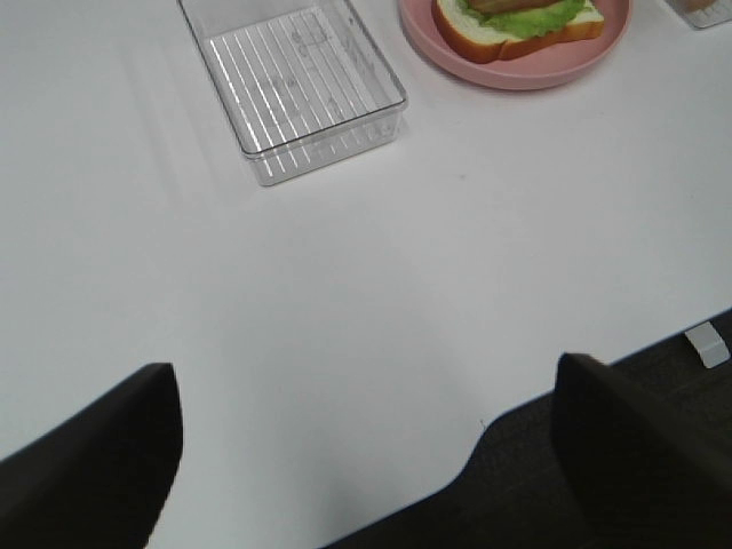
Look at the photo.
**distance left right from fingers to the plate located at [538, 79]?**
151 mm to the right.

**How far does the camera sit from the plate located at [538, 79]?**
About 473 mm.

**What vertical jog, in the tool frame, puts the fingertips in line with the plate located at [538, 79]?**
37 mm up.

